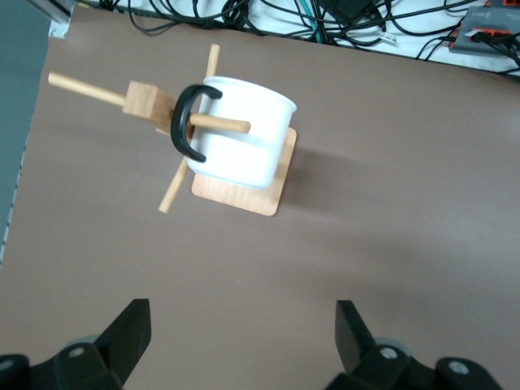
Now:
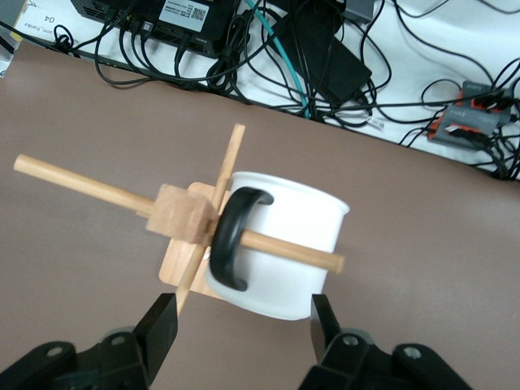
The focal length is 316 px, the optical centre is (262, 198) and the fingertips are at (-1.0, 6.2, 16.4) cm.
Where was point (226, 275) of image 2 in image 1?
[183, 147]
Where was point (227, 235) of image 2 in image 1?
[179, 117]
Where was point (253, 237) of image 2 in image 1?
[196, 117]
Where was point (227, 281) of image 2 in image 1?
[187, 153]
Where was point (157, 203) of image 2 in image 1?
[127, 95]
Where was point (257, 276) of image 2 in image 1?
[213, 152]
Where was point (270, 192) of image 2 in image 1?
[218, 88]
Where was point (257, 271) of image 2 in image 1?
[213, 149]
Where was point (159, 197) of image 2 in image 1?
[129, 90]
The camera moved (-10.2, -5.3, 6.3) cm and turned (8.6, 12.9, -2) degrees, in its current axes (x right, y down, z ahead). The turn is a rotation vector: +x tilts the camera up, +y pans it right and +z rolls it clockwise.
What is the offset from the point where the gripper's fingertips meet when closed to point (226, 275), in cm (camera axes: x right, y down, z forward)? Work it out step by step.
Match in image 1: (183, 147)
Lens distortion: small
Corrected for the turn = (183, 147) rotated by (-8.6, -12.9, 2) degrees = (104, 189)
Parallax in x = 104 - 226 = -122 px
Pixels from centre = 104 - 262 = -158 px
Depth = (focal length × move right - pixels from centre × move ahead) / parallax = (316 × (-10.2) - (-158) × 6.3) / (-122) = (-3223.2 - (-995.4)) / (-122) = -2227.8 / (-122) = 18.3 cm
Right of the camera = (x - centre x) × depth / focal length = (226 - 262) × 18.3 / 316 = -2.1 cm
Down from the camera = (y - centre y) × depth / focal length = (275 - 198) × 18.3 / 316 = 4.5 cm
Offset = (right, down, depth) - fingertips = (-2.1, 4.5, 18.3) - (-1.0, 6.2, 16.4) = (-1.1, -1.7, 1.9) cm
Would the fingertips close on that exact spot? no
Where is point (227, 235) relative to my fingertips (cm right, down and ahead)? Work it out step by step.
Match in image 1: (179, 117)
Lens distortion: small
Corrected for the turn = (179, 117) rotated by (-8.6, -12.9, 2) degrees = (103, 157)
Parallax in x = 103 - 227 = -124 px
Pixels from centre = 103 - 262 = -159 px
Depth = (focal length × move right - pixels from centre × move ahead) / parallax = (316 × (-10.2) - (-159) × 6.3) / (-124) = (-3223.2 - (-1001.7)) / (-124) = -2221.5 / (-124) = 17.9 cm
Right of the camera = (x - centre x) × depth / focal length = (227 - 262) × 17.9 / 316 = -2.0 cm
Down from the camera = (y - centre y) × depth / focal length = (235 - 198) × 17.9 / 316 = 2.1 cm
Offset = (right, down, depth) - fingertips = (-2.0, 2.1, 17.9) - (-1.0, 6.2, 16.4) = (-1.0, -4.1, 1.5) cm
Would the fingertips close on that exact spot? no
